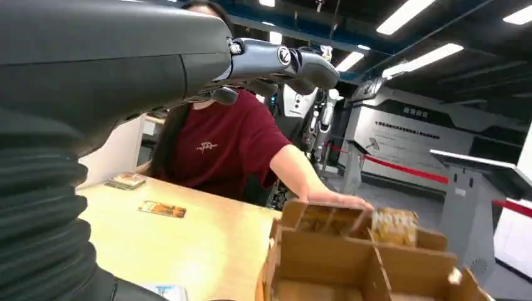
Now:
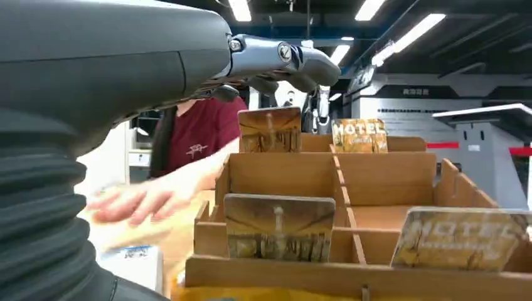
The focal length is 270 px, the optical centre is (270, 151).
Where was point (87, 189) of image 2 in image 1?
[98, 179]
